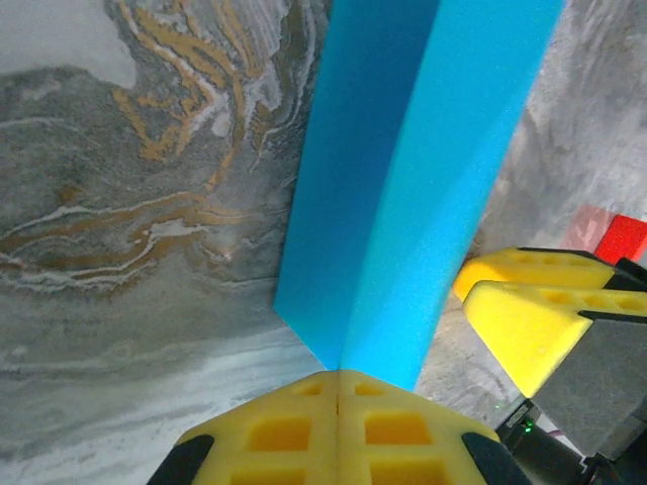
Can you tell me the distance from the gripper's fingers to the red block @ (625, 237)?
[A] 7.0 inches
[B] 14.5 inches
B
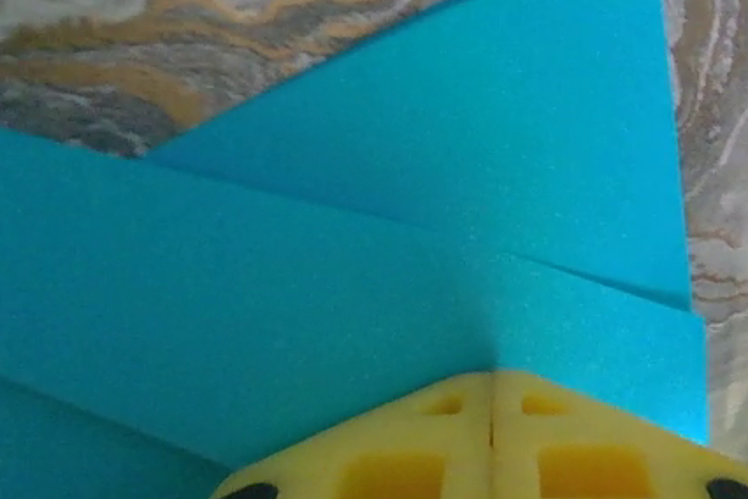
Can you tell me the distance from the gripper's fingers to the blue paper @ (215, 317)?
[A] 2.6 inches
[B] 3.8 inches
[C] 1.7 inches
C
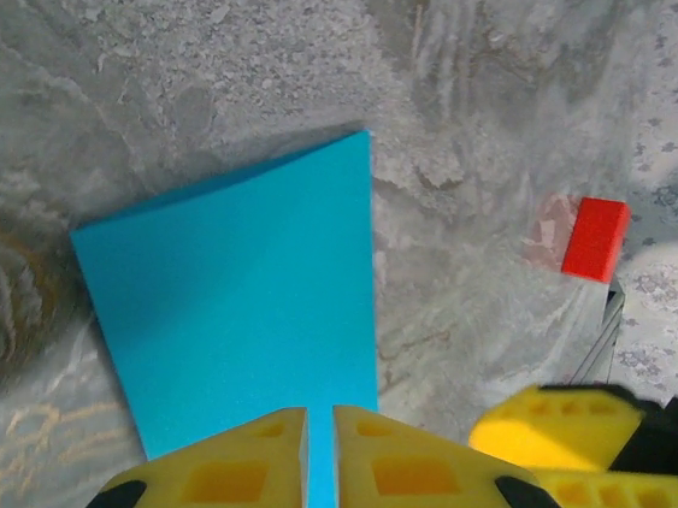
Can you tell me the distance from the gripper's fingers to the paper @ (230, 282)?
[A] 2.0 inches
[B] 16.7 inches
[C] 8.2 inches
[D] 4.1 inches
A
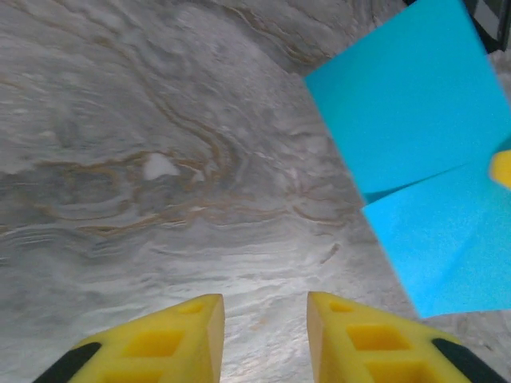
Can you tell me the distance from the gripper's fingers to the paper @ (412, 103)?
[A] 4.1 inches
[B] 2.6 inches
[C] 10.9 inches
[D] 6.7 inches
D
